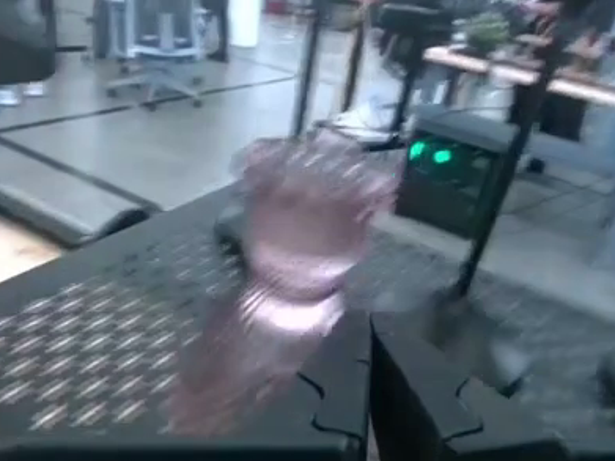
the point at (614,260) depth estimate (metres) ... 2.68
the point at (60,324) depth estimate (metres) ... 0.19
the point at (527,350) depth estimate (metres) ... 0.22
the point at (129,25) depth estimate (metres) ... 3.52
